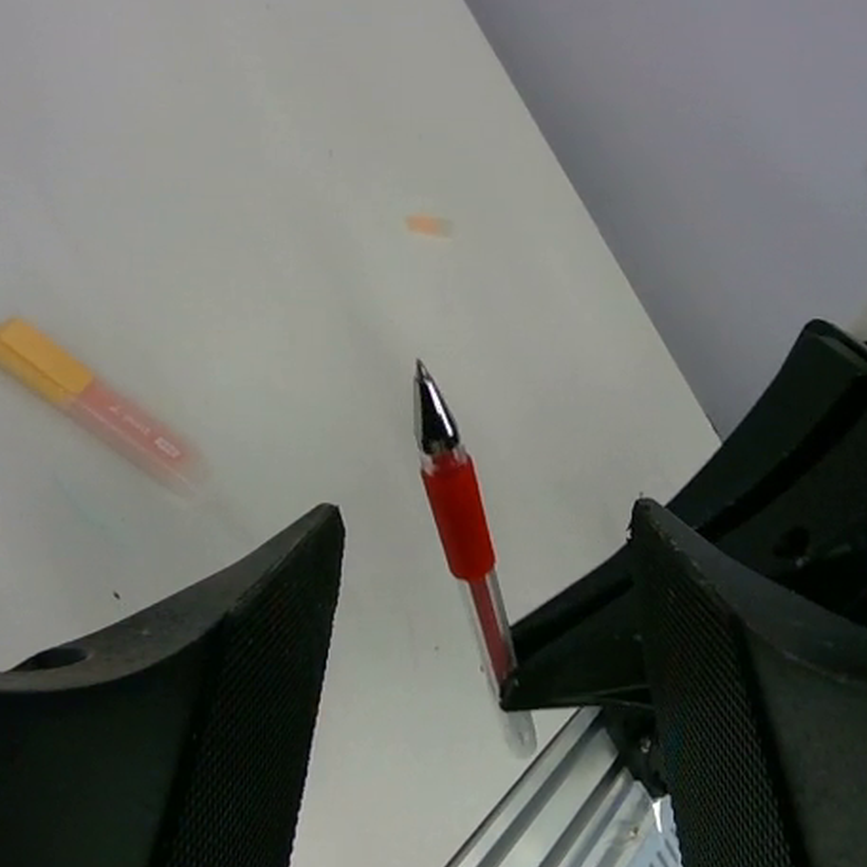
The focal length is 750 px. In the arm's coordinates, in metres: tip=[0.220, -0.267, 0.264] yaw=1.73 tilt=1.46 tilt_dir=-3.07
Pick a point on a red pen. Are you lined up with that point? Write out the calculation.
Red pen: pixel (456, 509)
Going straight down, the gripper lands at: (480, 517)
Error right in the image ≈ -0.006 m
Error up in the image ≈ -0.001 m
Image right, in the arm's axes = (cos(yaw), sin(yaw)) = (cos(1.73), sin(1.73)) = (-0.159, 0.987)
Image up, in the arm's axes = (-sin(yaw), cos(yaw)) = (-0.987, -0.159)
Move = error right * image right + error up * image up = -0.006 * (-0.159, 0.987) + (-0.001) * (-0.987, -0.159) = (0.002, -0.006) m
Goal = tip + move = (0.220, -0.267) + (0.002, -0.006) = (0.222, -0.273) m
Length of the move = sqrt(0.002^2 + (-0.006)^2) = 0.006 m
Lined up (within 0.02 m)? 0.006 < 0.02, so yes
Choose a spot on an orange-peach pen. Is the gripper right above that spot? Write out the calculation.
Orange-peach pen: pixel (86, 393)
Going straight down, the gripper lands at: (480, 517)
Error right in the image ≈ -0.053 m
Error up in the image ≈ 0.133 m
Image right, in the arm's axes = (cos(yaw), sin(yaw)) = (cos(1.73), sin(1.73)) = (-0.159, 0.987)
Image up, in the arm's axes = (-sin(yaw), cos(yaw)) = (-0.987, -0.159)
Move = error right * image right + error up * image up = -0.053 * (-0.159, 0.987) + 0.133 * (-0.987, -0.159) = (-0.123, -0.073) m
Goal = tip + move = (0.220, -0.267) + (-0.123, -0.073) = (0.097, -0.340) m
Length of the move = sqrt((-0.123)^2 + (-0.073)^2) = 0.143 m
Lined up (within 0.02 m)? 0.143 >= 0.02, so no
